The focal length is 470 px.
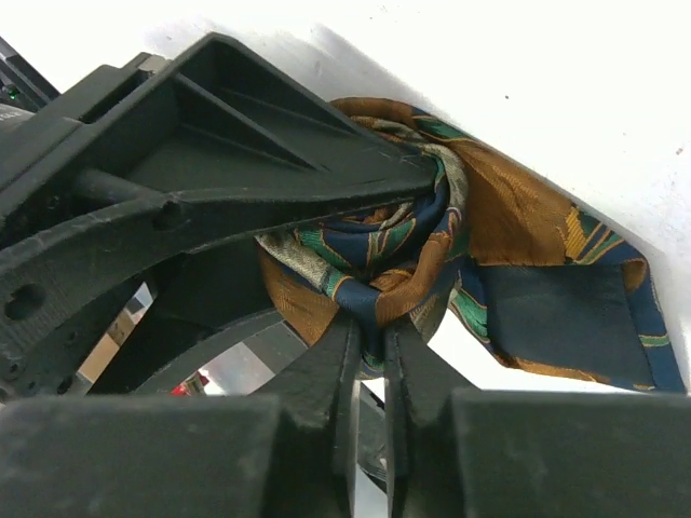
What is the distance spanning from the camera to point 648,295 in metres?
0.124

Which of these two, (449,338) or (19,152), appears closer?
(19,152)

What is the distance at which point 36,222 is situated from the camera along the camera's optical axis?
103mm

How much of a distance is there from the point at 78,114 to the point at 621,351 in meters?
0.167

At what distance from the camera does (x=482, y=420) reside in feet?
0.108

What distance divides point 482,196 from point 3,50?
58.1 centimetres

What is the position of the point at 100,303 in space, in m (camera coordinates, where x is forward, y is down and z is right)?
(0.141, 0.013, -0.071)

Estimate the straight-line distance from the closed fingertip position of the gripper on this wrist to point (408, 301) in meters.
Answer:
0.027

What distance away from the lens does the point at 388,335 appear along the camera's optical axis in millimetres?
119

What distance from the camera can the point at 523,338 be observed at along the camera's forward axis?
16.0cm

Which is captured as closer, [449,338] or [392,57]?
[392,57]

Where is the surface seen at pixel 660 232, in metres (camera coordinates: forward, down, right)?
(0.114, -0.007, 0.081)

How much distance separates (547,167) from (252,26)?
5.05 inches

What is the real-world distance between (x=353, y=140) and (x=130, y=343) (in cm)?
9.6

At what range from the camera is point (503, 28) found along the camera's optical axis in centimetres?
11.4

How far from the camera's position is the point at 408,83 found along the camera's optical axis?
14.6 centimetres

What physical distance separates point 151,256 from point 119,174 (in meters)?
0.024

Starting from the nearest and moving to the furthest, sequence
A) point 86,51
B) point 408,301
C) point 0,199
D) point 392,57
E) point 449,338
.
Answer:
point 0,199, point 408,301, point 392,57, point 449,338, point 86,51

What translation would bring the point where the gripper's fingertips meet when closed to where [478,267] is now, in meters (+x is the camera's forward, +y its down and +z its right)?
(0.010, -0.015, 0.038)

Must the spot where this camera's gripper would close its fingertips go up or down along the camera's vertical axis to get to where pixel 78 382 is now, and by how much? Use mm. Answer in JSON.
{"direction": "down", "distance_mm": 20}

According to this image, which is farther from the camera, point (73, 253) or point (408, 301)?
point (408, 301)

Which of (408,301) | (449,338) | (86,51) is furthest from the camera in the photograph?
(86,51)

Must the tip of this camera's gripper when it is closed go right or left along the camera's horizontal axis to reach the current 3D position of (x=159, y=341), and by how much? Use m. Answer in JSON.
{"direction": "left", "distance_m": 0.068}

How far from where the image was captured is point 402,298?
0.123 meters

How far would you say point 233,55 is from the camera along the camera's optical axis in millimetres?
142

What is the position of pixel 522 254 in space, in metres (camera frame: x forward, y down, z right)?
(0.143, -0.002, 0.056)

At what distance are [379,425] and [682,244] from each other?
0.299 m
